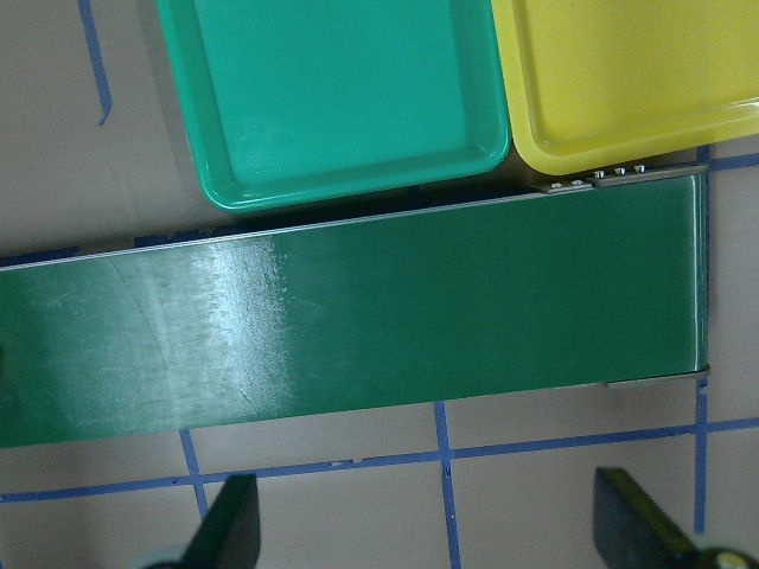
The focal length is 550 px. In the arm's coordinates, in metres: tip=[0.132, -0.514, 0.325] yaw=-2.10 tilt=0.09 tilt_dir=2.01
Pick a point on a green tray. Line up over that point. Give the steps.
Green tray: at (323, 100)
Where the gripper would land: (415, 298)
Error right in the image ~ -0.072 m
Error up in the image ~ 0.153 m
Image right, in the arm's axes = (cos(yaw), sin(yaw)) = (cos(-2.10), sin(-2.10)) = (-0.505, -0.863)
Image up, in the arm's axes = (-sin(yaw), cos(yaw)) = (0.863, -0.505)
Move = error right * image right + error up * image up = -0.072 * (-0.505, -0.863) + 0.153 * (0.863, -0.505) = (0.168, -0.015) m
Target = tip + move = (0.132, -0.514) + (0.168, -0.015) = (0.300, -0.529) m
Length of the move = sqrt(0.168**2 + (-0.015)**2) = 0.169 m
Lined up before moving (within 0.02 m)? 0.169 >= 0.02, so no
